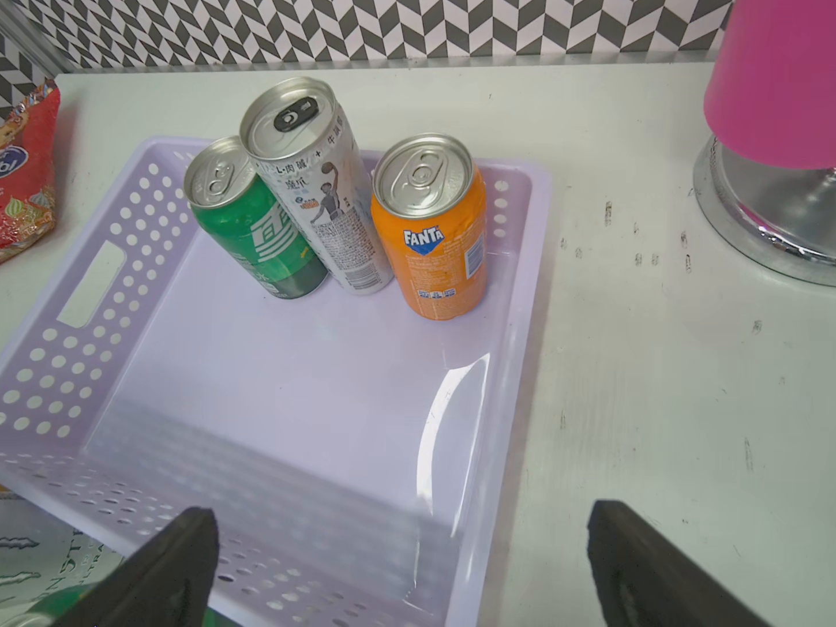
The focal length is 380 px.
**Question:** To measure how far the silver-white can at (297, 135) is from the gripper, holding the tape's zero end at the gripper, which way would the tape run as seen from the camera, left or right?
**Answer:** Left.

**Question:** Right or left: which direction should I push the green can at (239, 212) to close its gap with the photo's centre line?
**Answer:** Right.

